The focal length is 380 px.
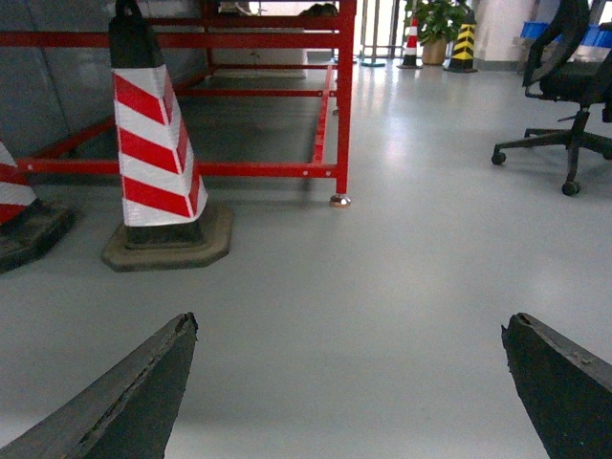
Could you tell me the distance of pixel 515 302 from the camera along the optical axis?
96.5 cm

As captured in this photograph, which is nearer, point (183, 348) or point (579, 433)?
point (579, 433)

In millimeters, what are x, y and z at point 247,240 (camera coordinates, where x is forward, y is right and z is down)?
(1216, -206, 10)

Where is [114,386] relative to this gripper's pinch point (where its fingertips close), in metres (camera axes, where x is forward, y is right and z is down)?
(-0.028, -0.047, 0.006)

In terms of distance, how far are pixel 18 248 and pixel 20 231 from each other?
76mm

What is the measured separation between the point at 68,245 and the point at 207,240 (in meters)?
0.451

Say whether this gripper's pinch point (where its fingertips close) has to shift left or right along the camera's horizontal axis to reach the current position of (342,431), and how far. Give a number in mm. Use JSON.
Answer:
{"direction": "right", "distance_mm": 46}

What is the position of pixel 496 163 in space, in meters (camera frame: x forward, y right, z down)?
(1.809, 0.876, -0.349)

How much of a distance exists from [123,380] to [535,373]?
8.8 cm

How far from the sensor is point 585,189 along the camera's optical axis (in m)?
1.558

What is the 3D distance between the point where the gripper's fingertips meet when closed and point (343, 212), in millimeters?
1283

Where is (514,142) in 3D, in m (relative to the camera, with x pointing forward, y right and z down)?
(1.773, 0.944, -0.441)

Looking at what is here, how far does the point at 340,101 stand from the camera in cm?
122.0

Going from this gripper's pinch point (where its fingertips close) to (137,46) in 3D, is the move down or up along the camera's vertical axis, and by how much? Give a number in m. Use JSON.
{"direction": "up", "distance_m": 0.482}

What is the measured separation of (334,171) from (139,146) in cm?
64.2

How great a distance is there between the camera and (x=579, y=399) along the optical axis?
73mm

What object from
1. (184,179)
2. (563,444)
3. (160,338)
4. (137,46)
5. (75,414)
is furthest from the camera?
(184,179)

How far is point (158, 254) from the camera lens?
109.0 centimetres

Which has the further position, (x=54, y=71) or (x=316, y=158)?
(x=54, y=71)

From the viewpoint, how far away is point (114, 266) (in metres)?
1.067

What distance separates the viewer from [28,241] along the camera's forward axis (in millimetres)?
1101

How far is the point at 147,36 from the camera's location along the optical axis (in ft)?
3.003

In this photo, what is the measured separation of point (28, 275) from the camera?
3.470 ft

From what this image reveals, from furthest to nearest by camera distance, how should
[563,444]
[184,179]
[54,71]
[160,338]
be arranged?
[54,71] → [184,179] → [563,444] → [160,338]

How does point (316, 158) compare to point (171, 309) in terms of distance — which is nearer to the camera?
point (171, 309)
